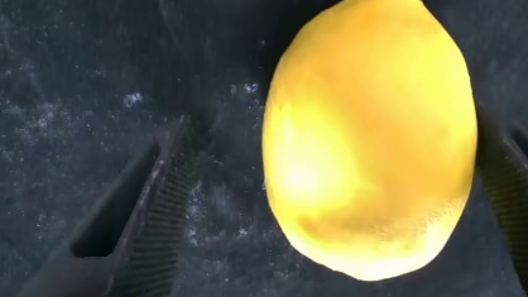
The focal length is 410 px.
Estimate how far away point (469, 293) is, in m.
0.231
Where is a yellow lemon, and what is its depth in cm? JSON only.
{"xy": [370, 129], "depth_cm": 10.2}
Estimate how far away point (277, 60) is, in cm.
13.9
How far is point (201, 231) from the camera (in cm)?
15.4
